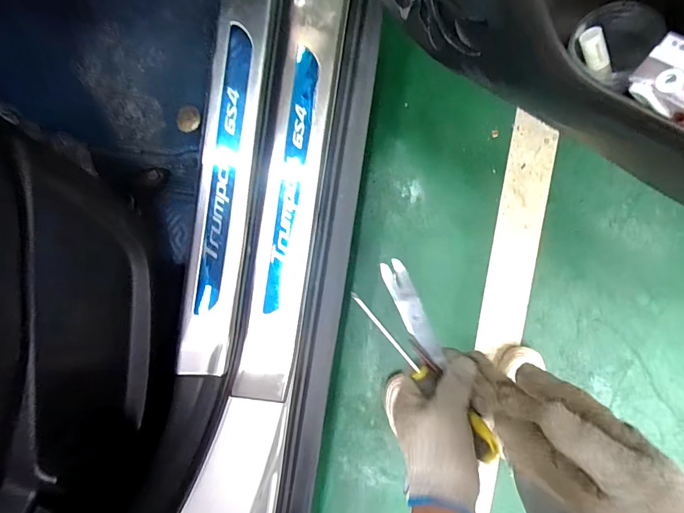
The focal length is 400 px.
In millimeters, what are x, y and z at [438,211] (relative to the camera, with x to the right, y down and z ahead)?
(227, -106, 952)

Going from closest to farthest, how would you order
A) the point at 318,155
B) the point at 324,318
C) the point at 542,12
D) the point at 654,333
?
the point at 542,12
the point at 318,155
the point at 324,318
the point at 654,333

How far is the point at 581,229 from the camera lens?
906 millimetres

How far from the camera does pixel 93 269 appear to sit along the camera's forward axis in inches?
18.69

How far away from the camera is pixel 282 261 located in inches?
23.56

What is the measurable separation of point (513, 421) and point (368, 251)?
2.067ft

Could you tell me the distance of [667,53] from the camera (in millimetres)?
295

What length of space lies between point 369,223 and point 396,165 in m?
0.15

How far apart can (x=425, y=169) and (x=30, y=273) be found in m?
0.78

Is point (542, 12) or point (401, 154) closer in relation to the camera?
point (542, 12)

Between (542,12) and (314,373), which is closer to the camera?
(542,12)

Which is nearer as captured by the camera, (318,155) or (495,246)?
(318,155)

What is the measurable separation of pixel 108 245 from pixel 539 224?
855 mm

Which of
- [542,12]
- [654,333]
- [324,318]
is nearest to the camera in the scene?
[542,12]

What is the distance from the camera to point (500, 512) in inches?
40.93

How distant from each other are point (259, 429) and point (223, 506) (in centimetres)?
10.0

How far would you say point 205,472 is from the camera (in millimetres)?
522

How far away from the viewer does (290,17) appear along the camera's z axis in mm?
551

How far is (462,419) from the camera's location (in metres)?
0.36

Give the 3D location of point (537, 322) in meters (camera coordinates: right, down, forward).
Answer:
(0.454, 0.154, 0.937)

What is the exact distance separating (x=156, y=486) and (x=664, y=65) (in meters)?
0.63

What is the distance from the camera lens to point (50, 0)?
589 millimetres

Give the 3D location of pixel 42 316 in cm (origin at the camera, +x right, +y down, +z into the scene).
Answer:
(-30.0, 6.0, 40.4)
